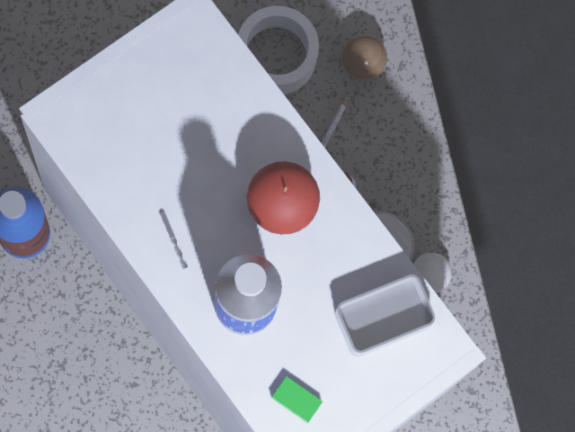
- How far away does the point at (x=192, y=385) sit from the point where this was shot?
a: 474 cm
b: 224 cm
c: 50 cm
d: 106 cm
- b
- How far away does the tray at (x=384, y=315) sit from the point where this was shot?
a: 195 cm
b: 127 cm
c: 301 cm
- a
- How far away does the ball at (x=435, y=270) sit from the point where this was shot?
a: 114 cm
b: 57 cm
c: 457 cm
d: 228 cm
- d
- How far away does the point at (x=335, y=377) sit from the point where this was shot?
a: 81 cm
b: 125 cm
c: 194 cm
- c
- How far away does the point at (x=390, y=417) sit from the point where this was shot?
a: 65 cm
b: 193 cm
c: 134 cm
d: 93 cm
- b
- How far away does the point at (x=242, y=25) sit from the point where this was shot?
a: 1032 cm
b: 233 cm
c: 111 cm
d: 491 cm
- b
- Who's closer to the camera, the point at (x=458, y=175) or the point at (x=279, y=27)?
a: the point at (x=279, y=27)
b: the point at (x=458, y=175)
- a
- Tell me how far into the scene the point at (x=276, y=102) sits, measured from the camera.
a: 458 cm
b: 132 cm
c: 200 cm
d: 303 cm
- c
